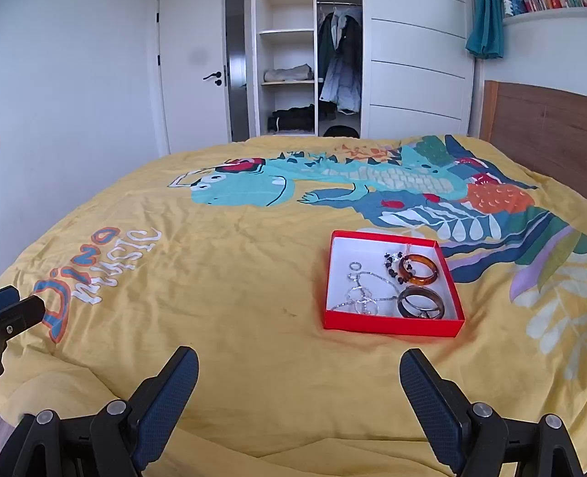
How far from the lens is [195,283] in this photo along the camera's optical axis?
0.461 m

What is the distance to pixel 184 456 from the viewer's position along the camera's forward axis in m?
0.192

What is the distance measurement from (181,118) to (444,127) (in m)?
2.051

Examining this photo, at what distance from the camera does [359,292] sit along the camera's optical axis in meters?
0.437

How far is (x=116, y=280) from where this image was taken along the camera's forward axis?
465 mm

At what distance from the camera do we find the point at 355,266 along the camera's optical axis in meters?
0.494

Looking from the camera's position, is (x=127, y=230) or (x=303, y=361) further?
(x=127, y=230)

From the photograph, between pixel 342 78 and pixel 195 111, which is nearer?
pixel 342 78

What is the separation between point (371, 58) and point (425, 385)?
5.968ft

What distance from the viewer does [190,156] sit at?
131.9 centimetres

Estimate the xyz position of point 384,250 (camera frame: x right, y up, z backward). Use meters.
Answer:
(0.173, -0.020, -0.520)

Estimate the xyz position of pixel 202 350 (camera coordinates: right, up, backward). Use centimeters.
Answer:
(-12.1, -14.5, -33.7)

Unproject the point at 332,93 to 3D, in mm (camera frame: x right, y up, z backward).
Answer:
(237, 929, -1617)

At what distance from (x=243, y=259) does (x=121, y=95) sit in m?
2.223

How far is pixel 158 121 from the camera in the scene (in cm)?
229.0

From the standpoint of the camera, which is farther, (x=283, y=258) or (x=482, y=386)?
(x=283, y=258)

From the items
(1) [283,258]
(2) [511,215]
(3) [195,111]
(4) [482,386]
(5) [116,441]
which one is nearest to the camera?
(5) [116,441]

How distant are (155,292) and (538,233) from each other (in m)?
0.806

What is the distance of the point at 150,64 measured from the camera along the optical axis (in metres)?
2.004

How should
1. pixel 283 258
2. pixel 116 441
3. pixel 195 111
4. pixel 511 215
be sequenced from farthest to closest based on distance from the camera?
pixel 195 111
pixel 511 215
pixel 283 258
pixel 116 441

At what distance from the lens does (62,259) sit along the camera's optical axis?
548 mm

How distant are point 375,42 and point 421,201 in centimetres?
128.0

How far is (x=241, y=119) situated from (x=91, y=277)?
6.393ft
